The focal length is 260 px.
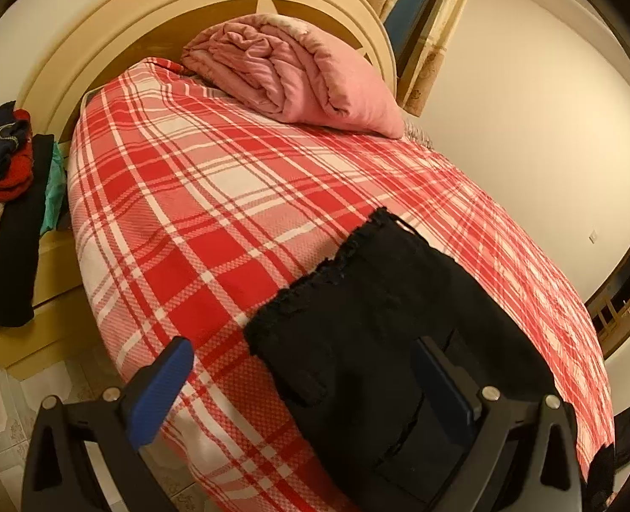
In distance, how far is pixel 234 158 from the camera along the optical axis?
265 mm

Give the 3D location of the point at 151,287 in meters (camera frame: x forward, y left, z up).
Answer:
(0.153, 0.112, -0.021)

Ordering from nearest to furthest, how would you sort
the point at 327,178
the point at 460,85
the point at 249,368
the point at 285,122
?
the point at 249,368 < the point at 327,178 < the point at 285,122 < the point at 460,85

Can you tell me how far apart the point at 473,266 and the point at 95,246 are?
1.454 ft

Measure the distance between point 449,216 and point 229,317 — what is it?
1.431 ft

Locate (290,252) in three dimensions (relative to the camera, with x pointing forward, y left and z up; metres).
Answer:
(0.199, 0.019, 0.003)

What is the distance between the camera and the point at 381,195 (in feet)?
1.115

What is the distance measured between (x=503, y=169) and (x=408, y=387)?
2.094 meters

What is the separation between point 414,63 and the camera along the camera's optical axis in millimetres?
1309

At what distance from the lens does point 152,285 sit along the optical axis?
0.153 metres

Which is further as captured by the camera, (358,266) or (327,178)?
(327,178)

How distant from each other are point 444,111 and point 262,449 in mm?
2060

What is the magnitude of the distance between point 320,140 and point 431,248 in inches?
12.24

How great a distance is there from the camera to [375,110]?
49.0cm

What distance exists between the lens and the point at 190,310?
0.148 m

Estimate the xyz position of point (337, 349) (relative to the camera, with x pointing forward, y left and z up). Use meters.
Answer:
(0.127, -0.012, -0.048)

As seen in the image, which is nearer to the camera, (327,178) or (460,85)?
(327,178)

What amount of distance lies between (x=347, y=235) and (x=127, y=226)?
19.3 centimetres

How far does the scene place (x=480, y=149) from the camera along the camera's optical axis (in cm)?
152.9

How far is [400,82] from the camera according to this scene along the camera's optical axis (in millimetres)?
1415

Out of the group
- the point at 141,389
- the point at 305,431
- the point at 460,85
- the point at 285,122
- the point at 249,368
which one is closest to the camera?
the point at 141,389

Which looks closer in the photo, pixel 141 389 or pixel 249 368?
pixel 141 389

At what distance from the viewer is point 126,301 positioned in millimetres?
147
